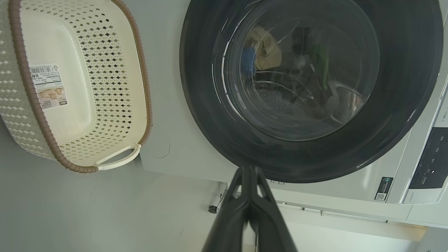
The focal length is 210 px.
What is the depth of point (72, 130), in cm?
43.8
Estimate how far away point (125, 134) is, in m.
0.460
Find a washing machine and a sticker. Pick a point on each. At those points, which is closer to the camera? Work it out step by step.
Washing machine: at (323, 86), depth: about 44.7 cm
Sticker: at (46, 73), depth: about 37.7 cm
Depths: 37.7 < 44.7
Closer to the camera: sticker
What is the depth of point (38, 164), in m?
0.386
